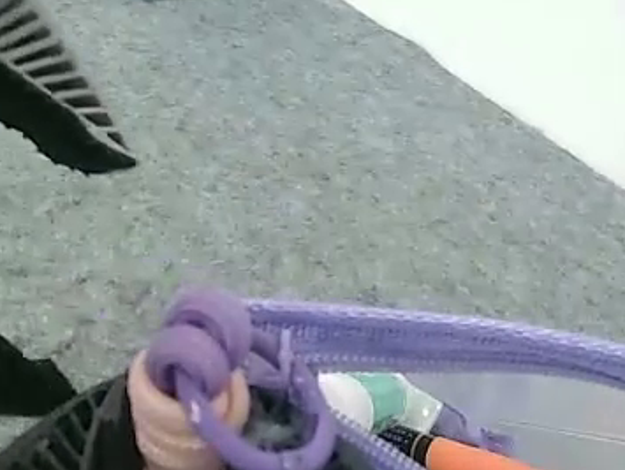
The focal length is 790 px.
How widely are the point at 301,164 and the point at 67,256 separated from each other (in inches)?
6.07

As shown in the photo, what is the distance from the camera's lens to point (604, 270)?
0.46 m

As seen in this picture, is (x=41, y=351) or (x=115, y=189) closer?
(x=41, y=351)

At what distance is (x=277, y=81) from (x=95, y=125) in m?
0.37

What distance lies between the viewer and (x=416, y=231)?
44.2 centimetres

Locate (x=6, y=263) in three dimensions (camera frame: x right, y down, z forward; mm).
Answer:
(-138, 13, 347)

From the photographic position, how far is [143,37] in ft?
1.67

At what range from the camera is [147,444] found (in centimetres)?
11.0

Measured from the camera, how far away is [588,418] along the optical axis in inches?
14.90

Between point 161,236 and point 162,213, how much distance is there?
0.054 feet

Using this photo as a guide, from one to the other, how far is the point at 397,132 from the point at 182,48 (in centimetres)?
14.9

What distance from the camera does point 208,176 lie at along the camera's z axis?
428 millimetres

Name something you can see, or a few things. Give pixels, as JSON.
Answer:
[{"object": "orange pen", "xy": [474, 469]}]

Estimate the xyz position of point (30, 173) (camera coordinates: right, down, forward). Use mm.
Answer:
(-143, -31, 392)

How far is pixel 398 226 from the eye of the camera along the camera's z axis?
0.44 m

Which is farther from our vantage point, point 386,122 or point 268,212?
point 386,122

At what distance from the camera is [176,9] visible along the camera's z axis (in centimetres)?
54.5
